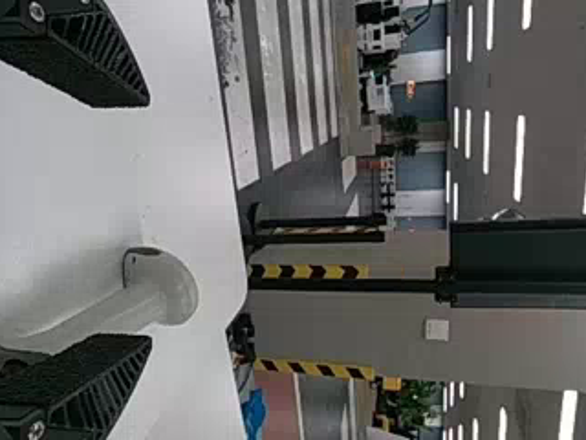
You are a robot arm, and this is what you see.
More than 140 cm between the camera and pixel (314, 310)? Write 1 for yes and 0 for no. 1
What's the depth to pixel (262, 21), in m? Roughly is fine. From where the picture was taken, pixel (262, 21) is about 2.97 m away.
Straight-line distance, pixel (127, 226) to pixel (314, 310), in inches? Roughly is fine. The real-world distance between pixel (127, 226) and pixel (314, 310) is approximately 84 in.
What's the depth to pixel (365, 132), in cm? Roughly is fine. The camera sees pixel (365, 132) at a depth of 663 cm.
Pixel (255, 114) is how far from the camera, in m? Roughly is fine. The distance from the camera to pixel (255, 114) is 2.81 m.
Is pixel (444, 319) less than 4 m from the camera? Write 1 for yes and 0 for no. 1
